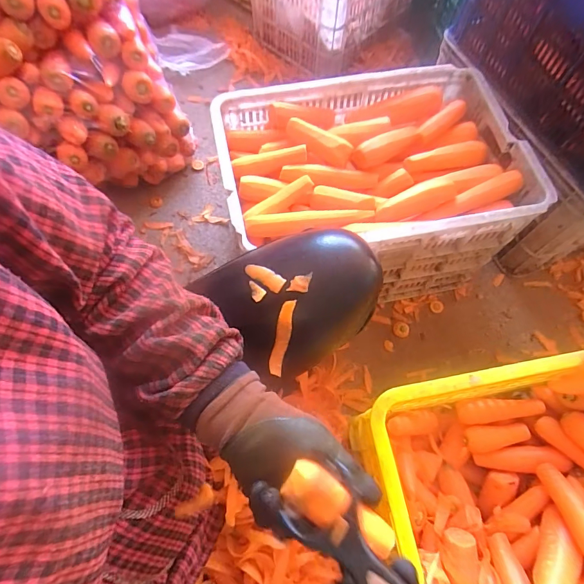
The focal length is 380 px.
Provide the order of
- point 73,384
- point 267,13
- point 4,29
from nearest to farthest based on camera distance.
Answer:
point 73,384
point 4,29
point 267,13

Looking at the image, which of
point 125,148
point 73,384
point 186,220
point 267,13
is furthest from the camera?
point 267,13

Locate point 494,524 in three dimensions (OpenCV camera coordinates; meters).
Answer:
(0.325, 0.372, 0.610)

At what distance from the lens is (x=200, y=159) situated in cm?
100.4

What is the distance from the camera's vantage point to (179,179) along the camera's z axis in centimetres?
98.0

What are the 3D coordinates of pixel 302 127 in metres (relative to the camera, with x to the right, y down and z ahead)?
(0.019, -0.300, 0.696)

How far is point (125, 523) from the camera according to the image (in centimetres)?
31.2

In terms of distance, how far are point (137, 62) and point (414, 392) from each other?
69.8 centimetres

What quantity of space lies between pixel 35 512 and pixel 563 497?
659 mm

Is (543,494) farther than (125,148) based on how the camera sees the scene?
No

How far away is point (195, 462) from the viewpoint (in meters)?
0.388

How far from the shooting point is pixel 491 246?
0.707 meters

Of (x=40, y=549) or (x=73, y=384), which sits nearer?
(x=40, y=549)

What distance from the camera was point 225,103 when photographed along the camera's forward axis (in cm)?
69.6

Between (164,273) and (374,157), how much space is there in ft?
1.674

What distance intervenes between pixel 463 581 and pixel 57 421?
1.950 ft

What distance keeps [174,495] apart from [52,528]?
16.3cm

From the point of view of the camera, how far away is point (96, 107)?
63.9cm

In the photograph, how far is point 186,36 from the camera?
1180 millimetres

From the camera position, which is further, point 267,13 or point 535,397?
point 267,13

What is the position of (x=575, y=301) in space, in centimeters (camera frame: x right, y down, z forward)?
(66.5, 2.2, 89.1)

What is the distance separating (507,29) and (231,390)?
0.870m

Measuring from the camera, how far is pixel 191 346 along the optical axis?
30.5 centimetres
